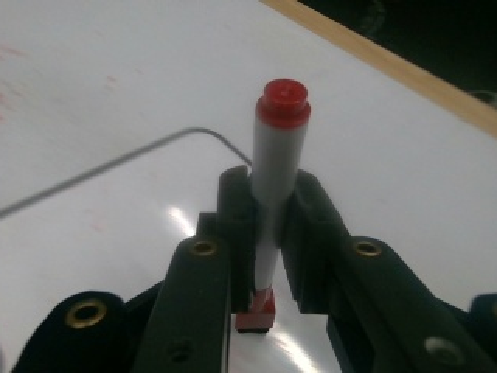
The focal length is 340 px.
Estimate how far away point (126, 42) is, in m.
0.296
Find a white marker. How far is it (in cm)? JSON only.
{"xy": [281, 106], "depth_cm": 7.0}
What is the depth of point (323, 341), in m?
0.152
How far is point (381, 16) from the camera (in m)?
1.595
